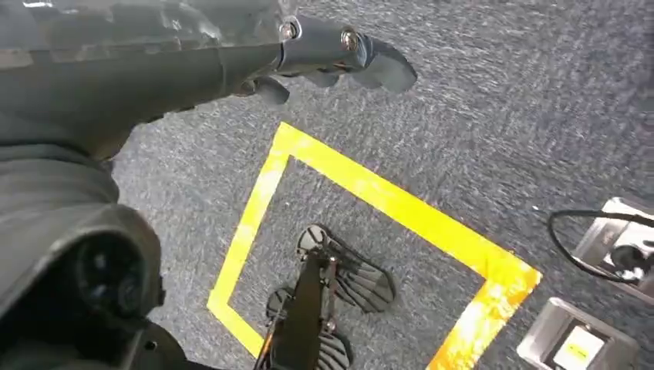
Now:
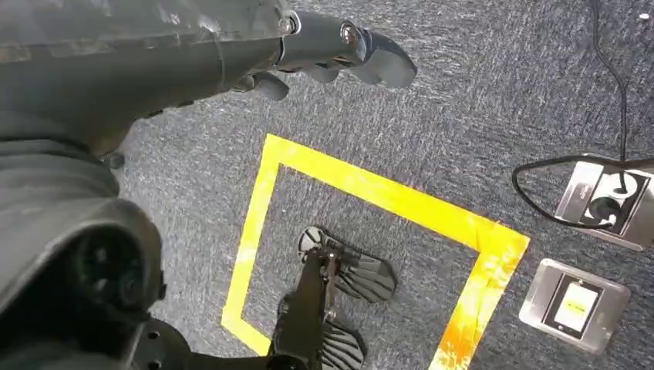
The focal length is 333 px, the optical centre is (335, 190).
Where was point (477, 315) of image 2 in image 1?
[474, 342]
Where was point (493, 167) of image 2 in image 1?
[516, 196]
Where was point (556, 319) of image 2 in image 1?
[555, 360]
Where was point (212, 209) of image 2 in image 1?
[212, 190]
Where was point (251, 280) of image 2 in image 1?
[244, 269]
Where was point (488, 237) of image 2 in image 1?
[498, 266]
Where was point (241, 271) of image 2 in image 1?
[234, 257]
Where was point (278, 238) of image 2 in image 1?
[277, 231]
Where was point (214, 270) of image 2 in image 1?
[206, 251]
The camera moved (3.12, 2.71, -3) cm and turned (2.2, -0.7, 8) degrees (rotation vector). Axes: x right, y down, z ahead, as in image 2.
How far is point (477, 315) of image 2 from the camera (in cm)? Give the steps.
In image 1: (474, 342)
Lens distortion: small
Without the rotation = (474, 342) rotated by (-2.2, 0.7, -8) degrees = (502, 337)
Disparity in x = 502 - 477 = 25 px
Pixels from centre = 502 - 335 = 167 px
Depth = (focal length × move right - pixels from centre × move ahead) / disparity = (333 × 3.12 - 167 × (-3)) / 25 = (1038.96 - (-501)) / 25 = 1539.96 / 25 = 61.6 cm
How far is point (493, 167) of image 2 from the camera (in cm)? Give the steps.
In image 1: (516, 196)
Lens distortion: small
Without the rotation = (516, 196) rotated by (-2.2, 0.7, -8) degrees = (521, 183)
Disparity in x = 521 - 493 = 28 px
Pixels from centre = 521 - 335 = 186 px
Depth = (focal length × move right - pixels from centre × move ahead) / disparity = (333 × 3.12 - 186 × (-3)) / 28 = (1038.96 - (-558)) / 28 = 1596.96 / 28 = 57.0 cm
